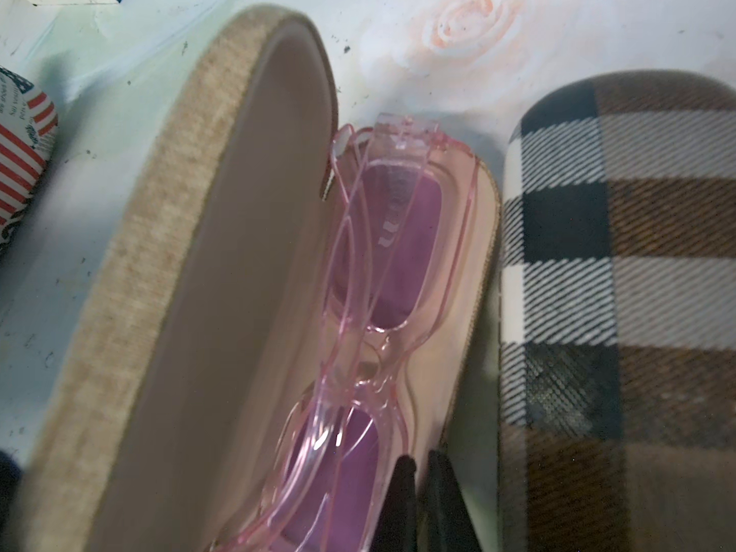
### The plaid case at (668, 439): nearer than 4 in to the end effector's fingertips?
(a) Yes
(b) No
(a) Yes

